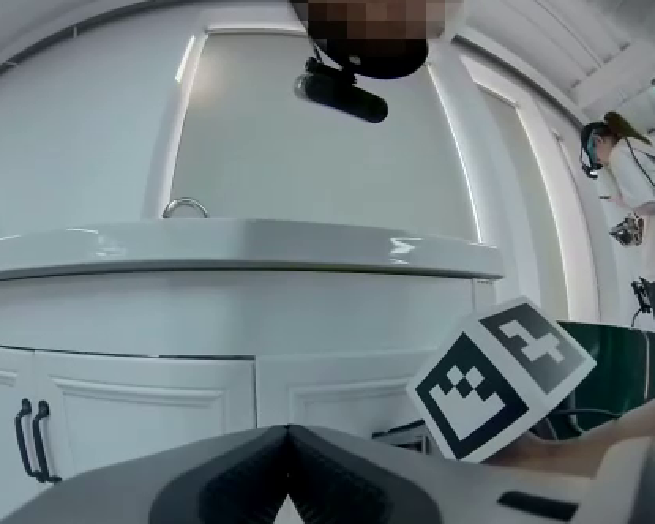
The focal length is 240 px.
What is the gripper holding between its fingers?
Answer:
Nothing that can be seen
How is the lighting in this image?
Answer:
Bright and even
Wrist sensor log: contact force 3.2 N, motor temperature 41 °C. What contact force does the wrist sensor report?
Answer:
3.2 N
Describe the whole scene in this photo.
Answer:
The view shows a white room with white cabinets that have dark handles, under a glossy white countertop with a curved metal faucet. A white cube with black-and-white marker patterns is at the lower right, near a person's arm, and a blurred-out face is at the top. Another person wearing a headset and a cap is at the right edge.
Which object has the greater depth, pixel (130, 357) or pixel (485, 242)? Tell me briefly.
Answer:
Pixel (485, 242).
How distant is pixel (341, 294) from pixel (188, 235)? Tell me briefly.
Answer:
About 16.5 cm apart.
